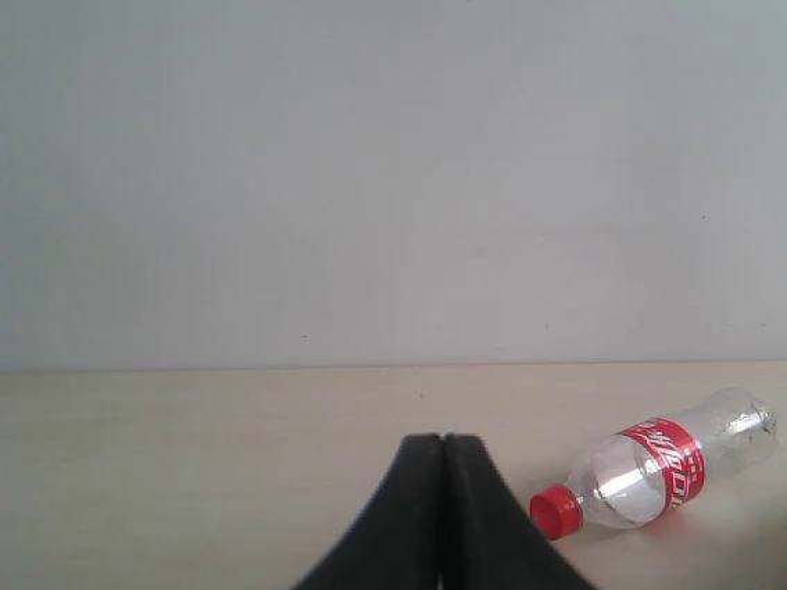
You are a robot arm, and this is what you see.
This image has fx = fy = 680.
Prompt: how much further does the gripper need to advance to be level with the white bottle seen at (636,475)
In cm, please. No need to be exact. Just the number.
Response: 28

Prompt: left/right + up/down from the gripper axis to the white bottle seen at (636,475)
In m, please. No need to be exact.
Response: right 0.13, down 0.19

